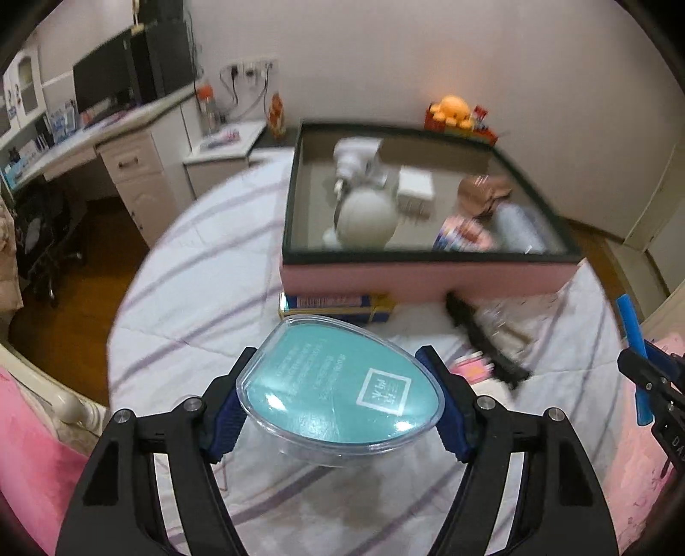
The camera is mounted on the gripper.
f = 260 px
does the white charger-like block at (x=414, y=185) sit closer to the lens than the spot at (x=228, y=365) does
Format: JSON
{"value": false}
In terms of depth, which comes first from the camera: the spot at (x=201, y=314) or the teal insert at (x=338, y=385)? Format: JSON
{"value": "teal insert at (x=338, y=385)"}
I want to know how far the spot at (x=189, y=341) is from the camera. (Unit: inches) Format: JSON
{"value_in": 6.8}
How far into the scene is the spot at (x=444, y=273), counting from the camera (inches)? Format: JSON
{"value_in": 6.9}
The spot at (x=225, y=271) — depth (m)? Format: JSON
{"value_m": 0.212}
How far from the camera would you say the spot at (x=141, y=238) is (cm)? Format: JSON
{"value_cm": 123.0}
